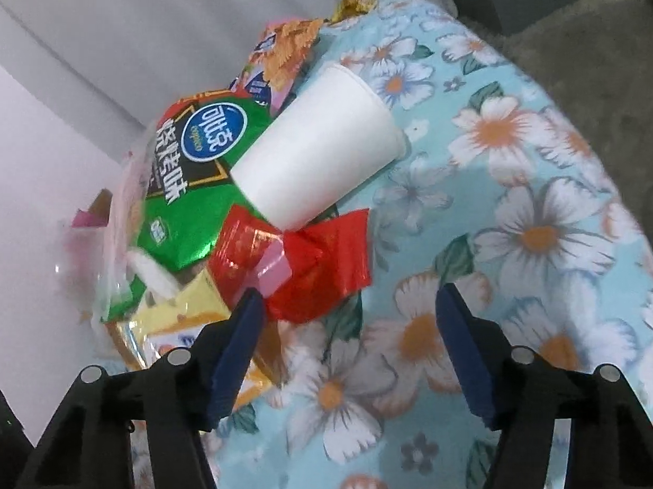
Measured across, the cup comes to 5.7 centimeters.
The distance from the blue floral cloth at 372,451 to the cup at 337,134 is 15.1 centimeters.
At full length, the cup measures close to 8.2 centimeters.
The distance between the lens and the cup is 15.7 centimeters.
